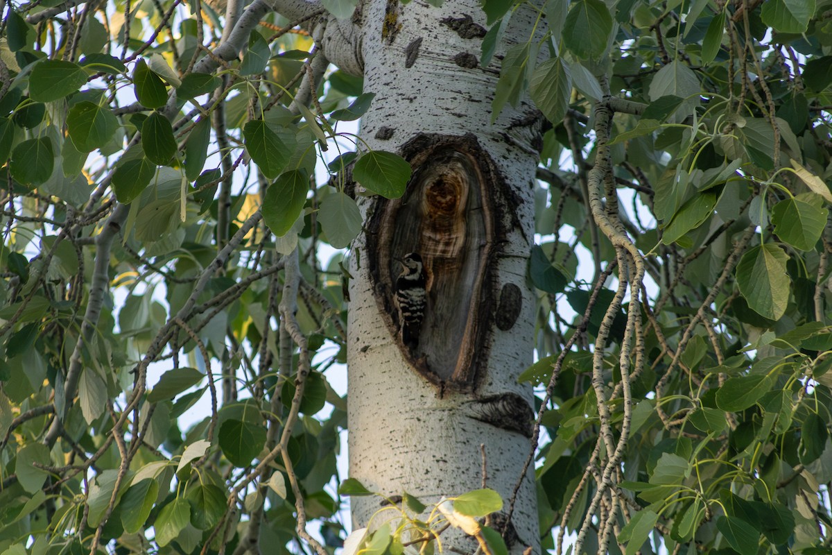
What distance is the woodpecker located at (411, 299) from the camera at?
6.2 ft
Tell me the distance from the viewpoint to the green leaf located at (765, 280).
5.8 ft
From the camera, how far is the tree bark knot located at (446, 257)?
6.3 ft
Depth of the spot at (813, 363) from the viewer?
5.7 ft
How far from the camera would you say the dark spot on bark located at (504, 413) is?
6.1 ft
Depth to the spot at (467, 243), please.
6.4 ft
